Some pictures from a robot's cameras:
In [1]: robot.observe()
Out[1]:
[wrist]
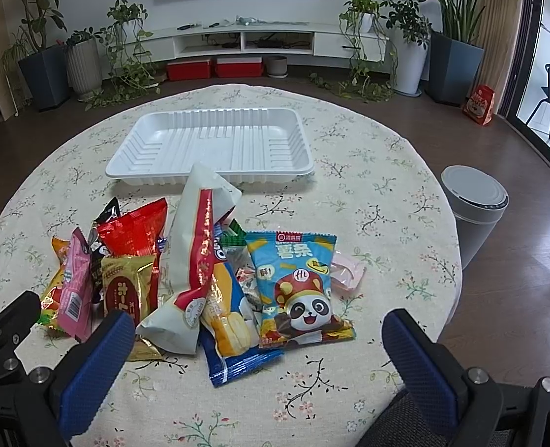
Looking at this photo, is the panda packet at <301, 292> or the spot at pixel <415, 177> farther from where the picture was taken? The spot at pixel <415, 177>.
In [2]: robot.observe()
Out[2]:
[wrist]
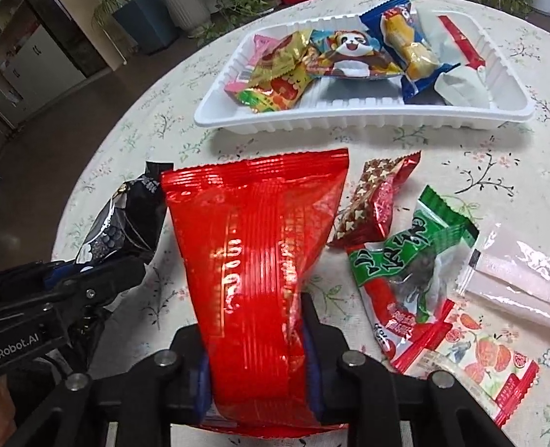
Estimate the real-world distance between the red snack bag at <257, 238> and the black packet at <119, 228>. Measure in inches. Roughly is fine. 4 inches.
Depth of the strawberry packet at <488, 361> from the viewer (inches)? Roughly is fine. 4 inches.
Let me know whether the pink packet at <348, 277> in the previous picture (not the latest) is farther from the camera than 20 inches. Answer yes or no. No.
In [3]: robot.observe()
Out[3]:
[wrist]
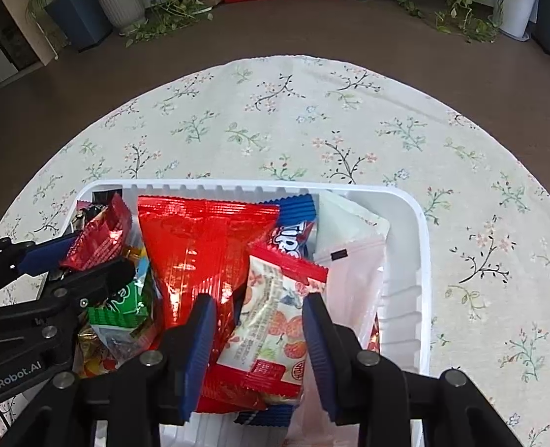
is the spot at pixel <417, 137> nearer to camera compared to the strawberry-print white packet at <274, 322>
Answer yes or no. No.
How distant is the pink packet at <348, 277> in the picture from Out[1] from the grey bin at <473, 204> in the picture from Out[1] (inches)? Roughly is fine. 24 inches.
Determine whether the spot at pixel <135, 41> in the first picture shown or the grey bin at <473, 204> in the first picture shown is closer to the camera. The grey bin at <473, 204> in the first picture shown.
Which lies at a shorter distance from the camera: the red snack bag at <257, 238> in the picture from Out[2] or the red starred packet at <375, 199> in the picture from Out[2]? The red snack bag.
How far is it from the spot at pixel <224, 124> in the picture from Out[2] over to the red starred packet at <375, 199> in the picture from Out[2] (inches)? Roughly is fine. 5 inches.
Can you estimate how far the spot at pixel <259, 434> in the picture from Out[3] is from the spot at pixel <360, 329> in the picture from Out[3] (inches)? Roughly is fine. 4 inches.
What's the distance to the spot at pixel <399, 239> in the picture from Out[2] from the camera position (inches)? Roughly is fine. 5 inches.
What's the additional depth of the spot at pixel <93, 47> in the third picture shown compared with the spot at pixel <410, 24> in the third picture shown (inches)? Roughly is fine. 21 inches.
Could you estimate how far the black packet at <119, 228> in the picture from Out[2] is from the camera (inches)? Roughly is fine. 6 inches.
